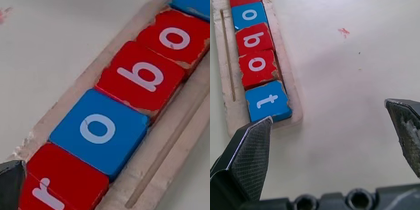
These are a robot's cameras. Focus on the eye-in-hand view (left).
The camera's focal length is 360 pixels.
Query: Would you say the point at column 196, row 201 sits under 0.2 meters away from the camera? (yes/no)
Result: yes
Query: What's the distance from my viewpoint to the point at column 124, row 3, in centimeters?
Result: The point at column 124, row 3 sits about 20.4 centimeters away.
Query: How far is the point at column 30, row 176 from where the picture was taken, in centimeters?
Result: The depth is 13.9 centimeters.
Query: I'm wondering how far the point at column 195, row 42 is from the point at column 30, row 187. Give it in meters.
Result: 0.104 meters
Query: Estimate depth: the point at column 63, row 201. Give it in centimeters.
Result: The point at column 63, row 201 sits about 13.4 centimeters away.
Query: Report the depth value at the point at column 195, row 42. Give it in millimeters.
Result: Looks like 177 millimeters.
